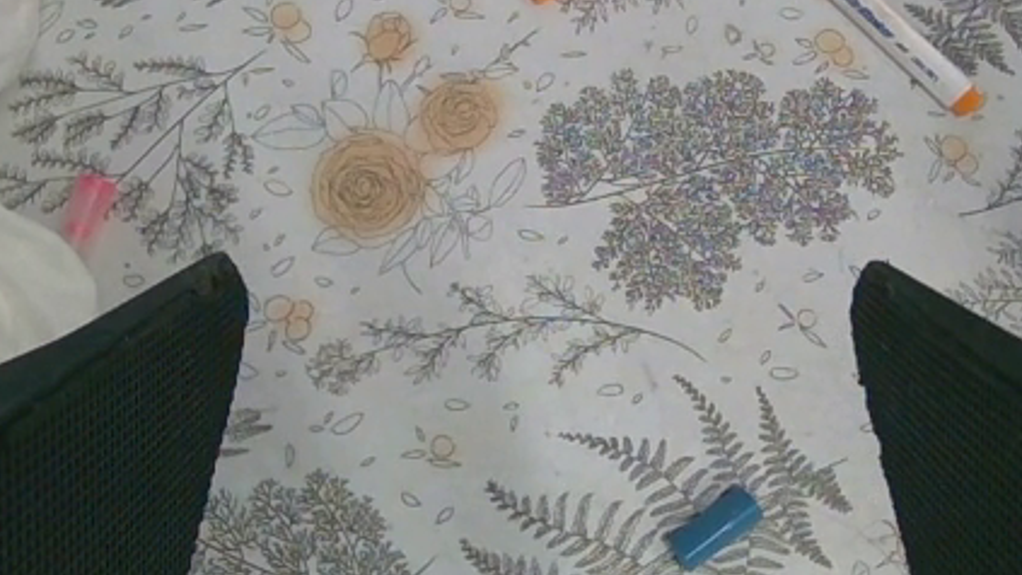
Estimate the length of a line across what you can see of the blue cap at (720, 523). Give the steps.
Physical size: about 3.3 cm
Endpoints: (674, 561), (755, 496)
Size in the image = sqrt((755 - 674)^2 + (561 - 496)^2) = 104 px
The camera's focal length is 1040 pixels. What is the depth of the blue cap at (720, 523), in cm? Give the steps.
Distance from the camera = focal length * physical size / size in the image = 1040 * 3.3 / 104 = 33.0 cm
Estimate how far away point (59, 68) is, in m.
0.369
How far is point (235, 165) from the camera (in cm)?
36.3
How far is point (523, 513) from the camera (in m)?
0.336
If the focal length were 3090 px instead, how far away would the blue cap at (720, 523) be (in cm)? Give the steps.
Distance from the camera = focal length * physical size / size in the image = 3090 * 3.3 / 104 = 98.0 cm
